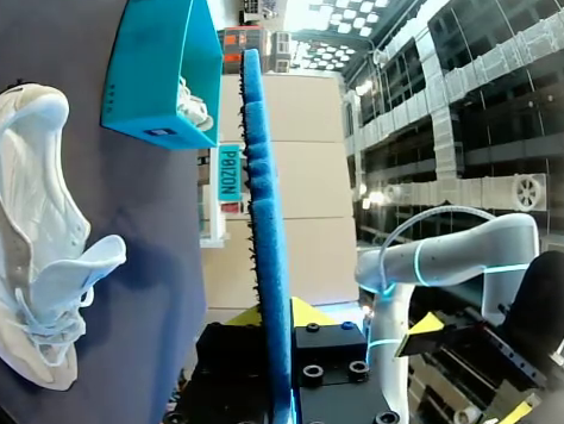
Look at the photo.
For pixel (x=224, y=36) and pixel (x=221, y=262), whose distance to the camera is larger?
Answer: pixel (x=224, y=36)
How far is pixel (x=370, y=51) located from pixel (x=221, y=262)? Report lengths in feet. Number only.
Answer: 27.7
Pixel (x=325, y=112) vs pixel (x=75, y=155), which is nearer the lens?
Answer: pixel (x=75, y=155)
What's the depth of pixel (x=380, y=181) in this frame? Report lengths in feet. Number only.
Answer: 24.1
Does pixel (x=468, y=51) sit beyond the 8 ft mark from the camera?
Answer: Yes
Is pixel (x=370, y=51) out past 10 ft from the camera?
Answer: Yes
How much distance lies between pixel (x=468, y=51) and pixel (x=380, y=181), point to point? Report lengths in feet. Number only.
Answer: 15.5
